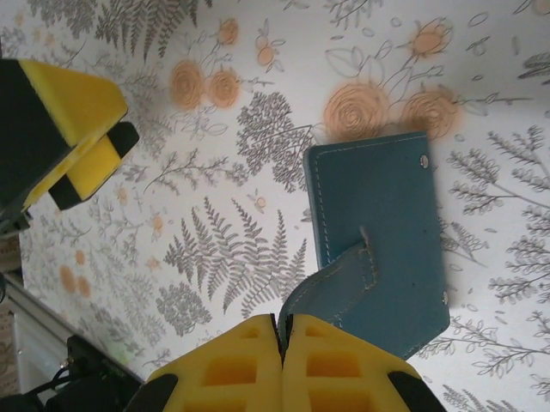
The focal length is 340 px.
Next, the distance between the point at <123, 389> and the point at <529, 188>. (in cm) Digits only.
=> 44
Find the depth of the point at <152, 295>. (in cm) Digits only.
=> 34
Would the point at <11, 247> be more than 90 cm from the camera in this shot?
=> no
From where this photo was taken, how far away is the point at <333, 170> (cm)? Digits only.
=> 13
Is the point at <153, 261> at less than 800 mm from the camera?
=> yes
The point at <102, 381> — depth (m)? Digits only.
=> 0.39
